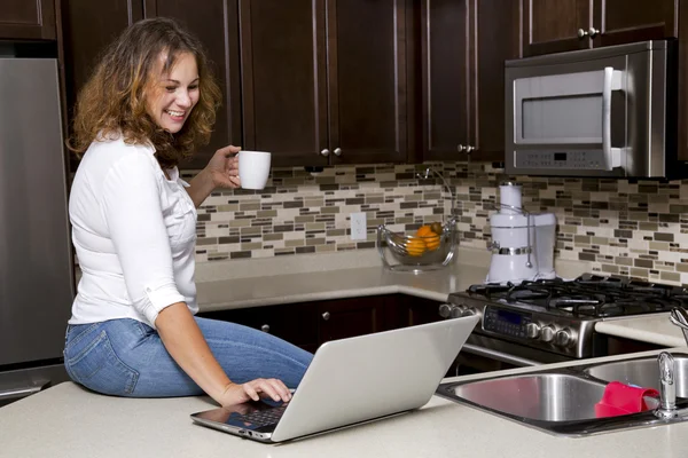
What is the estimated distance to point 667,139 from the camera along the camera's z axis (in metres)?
2.95

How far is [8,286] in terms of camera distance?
3076mm

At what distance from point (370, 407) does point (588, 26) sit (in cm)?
198

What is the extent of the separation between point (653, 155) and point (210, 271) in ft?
6.26

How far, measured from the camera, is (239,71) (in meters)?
3.72

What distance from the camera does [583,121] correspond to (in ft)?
10.5

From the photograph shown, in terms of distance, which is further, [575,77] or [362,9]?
[362,9]

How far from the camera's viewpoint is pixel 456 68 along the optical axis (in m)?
3.89

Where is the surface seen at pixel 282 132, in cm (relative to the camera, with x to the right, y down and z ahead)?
(-24, -39, 382)

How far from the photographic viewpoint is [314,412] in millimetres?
1529

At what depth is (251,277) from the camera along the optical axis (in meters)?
4.13

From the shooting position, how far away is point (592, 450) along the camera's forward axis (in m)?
1.49

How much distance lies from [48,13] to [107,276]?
63.3 inches

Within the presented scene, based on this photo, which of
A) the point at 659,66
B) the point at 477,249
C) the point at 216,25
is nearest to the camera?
the point at 659,66

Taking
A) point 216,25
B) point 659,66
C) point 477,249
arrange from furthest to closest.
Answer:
point 477,249, point 216,25, point 659,66

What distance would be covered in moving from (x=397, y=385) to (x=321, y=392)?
7.3 inches

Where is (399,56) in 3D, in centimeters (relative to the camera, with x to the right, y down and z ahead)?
(24, -73, 408)

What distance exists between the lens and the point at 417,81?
412 cm

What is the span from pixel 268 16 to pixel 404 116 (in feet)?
2.42

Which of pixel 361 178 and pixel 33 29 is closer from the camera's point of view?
pixel 33 29

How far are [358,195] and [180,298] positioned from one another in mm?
2653

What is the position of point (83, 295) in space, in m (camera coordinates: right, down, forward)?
(-0.53, 0.14, 1.95)
